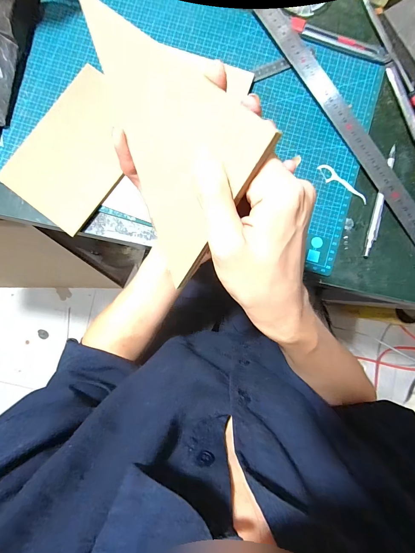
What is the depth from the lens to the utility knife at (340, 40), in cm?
34.8
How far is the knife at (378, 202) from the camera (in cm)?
34.0
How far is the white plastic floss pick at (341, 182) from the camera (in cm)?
34.2
